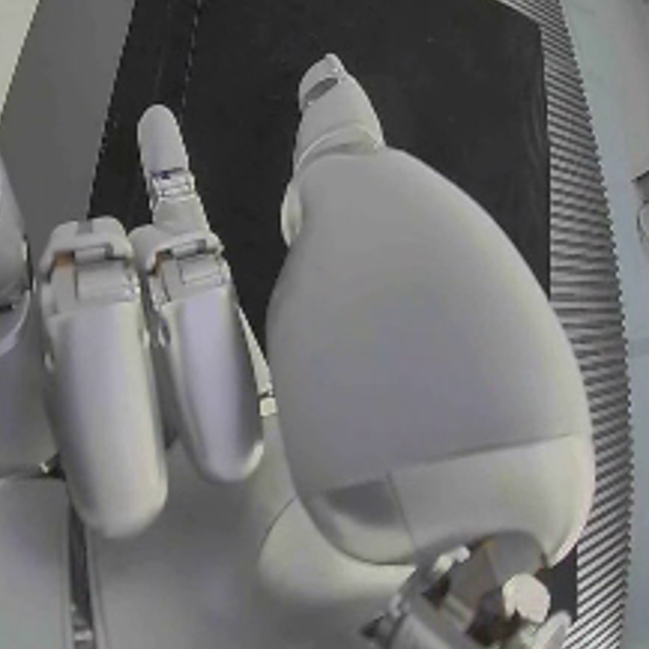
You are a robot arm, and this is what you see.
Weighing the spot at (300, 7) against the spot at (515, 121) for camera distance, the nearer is the spot at (300, 7).
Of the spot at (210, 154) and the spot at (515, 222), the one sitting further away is the spot at (515, 222).
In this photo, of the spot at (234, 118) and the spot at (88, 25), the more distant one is the spot at (234, 118).
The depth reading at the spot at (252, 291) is 34 inches.
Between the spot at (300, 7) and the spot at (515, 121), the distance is 31 inches.
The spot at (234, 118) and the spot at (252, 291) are 13 inches apart.
